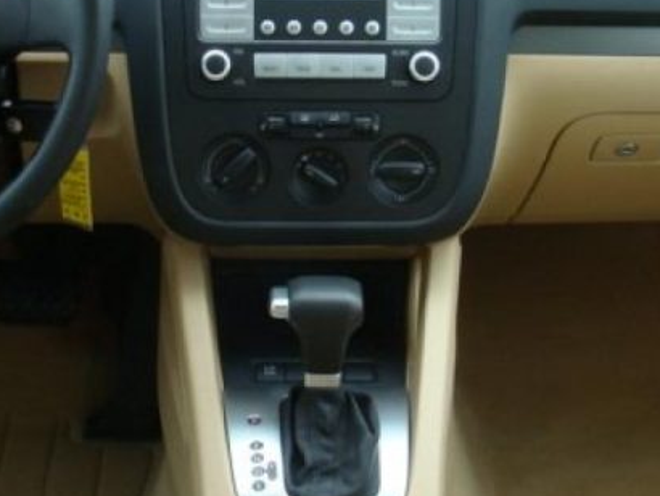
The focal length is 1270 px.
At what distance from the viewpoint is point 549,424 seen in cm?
196

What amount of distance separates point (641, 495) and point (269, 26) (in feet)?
3.09

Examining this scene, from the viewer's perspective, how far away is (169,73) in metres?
1.32

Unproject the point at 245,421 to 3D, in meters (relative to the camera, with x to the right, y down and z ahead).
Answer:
(-0.09, 0.19, 1.42)

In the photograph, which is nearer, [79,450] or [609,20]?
[609,20]

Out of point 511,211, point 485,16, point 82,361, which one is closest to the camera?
point 485,16

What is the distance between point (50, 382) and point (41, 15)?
953 millimetres

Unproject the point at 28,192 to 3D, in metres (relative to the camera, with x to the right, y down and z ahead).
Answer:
(-0.26, -0.05, 1.09)

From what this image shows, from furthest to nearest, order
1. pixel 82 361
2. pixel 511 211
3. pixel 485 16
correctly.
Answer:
pixel 82 361, pixel 511 211, pixel 485 16

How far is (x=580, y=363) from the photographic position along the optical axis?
204cm

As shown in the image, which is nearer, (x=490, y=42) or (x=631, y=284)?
(x=490, y=42)

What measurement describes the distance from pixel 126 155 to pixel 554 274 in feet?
3.09

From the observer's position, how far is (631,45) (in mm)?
1421

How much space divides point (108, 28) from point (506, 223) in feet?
2.46

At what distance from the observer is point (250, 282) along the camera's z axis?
1525 mm

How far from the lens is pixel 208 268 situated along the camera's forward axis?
147 centimetres

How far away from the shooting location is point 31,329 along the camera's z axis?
197 cm

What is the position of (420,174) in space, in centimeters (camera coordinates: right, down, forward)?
(10, -8, 139)

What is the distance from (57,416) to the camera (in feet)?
6.21

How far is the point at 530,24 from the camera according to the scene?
1393mm

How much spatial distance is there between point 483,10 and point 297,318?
37 cm

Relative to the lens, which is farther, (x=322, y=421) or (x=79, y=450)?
(x=79, y=450)

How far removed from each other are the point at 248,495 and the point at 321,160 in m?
0.36
